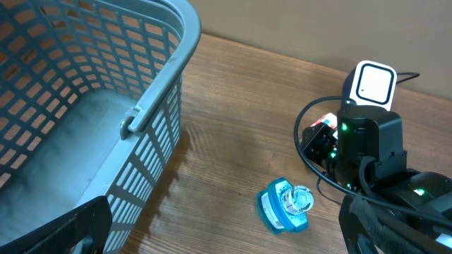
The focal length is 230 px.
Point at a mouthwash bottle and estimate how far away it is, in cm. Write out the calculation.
Pixel: (284, 200)
Endpoints: (283, 177), (287, 230)
Apparent size = √((287 − 283)² + (230 − 177)²) = 53 px
True size ≈ 7.1 cm
Distance from the camera = focal length × true size ÷ apparent size = 230 × 7.1 ÷ 53 = 30.8 cm
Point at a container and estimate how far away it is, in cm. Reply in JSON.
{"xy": [102, 58], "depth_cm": 40.1}
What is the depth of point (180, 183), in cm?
44.9
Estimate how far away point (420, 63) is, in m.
0.53
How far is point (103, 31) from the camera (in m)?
0.34
